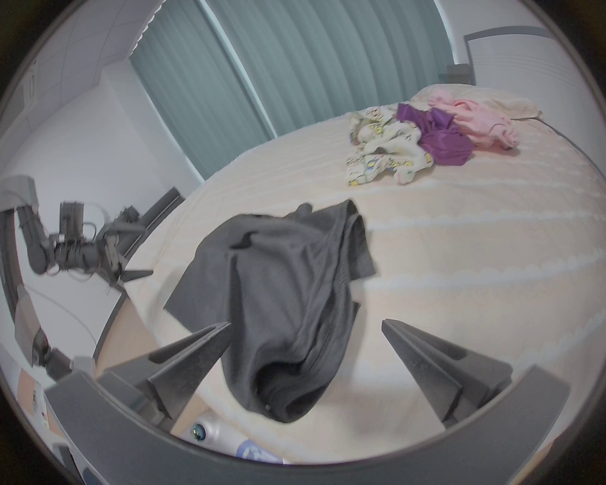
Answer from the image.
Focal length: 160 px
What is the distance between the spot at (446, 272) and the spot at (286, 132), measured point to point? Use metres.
They're about 1.812 metres apart.
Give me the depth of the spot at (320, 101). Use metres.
The spot at (320, 101) sits about 1.167 metres away.
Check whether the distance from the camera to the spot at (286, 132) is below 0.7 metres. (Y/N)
N
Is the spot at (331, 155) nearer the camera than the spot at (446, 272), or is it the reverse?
The spot at (446, 272), it seems.
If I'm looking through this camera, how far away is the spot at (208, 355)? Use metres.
Its depth is about 0.065 metres.
